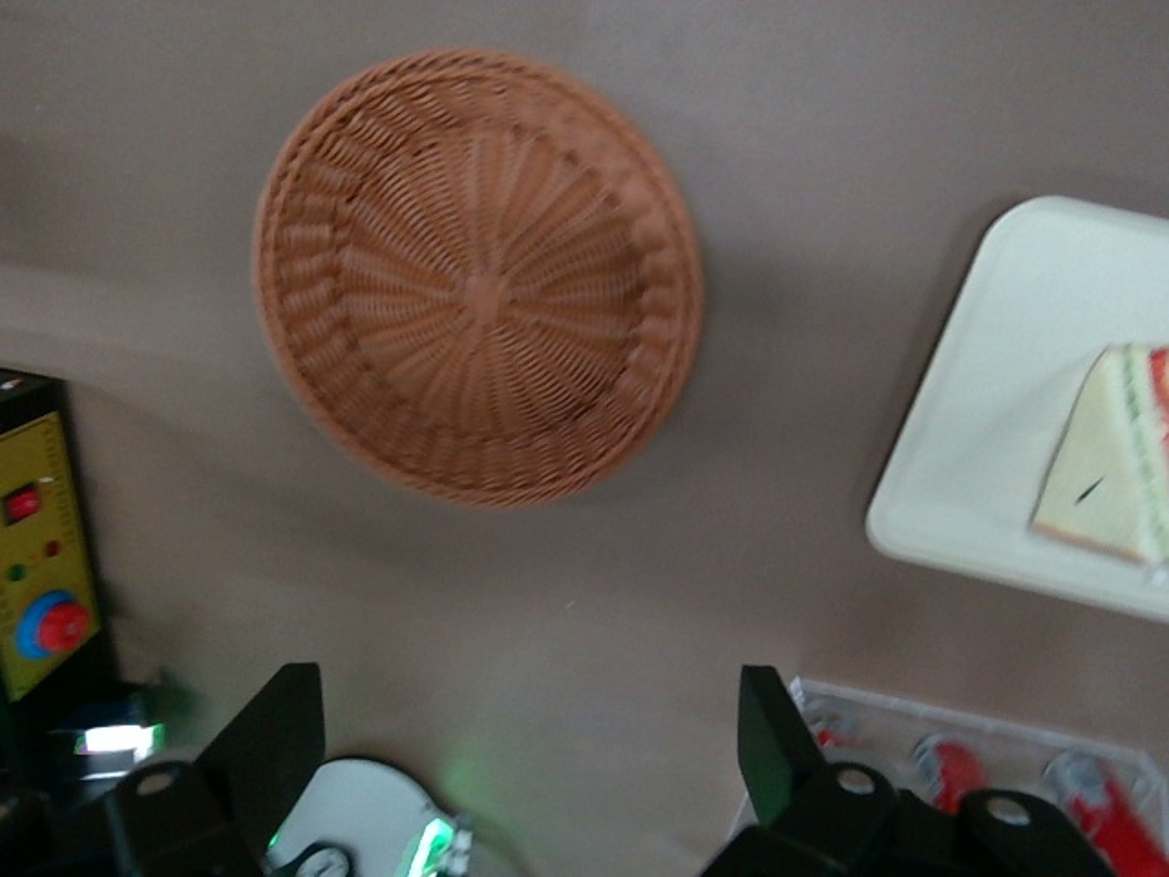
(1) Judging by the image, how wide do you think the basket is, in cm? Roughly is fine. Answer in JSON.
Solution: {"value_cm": 29}
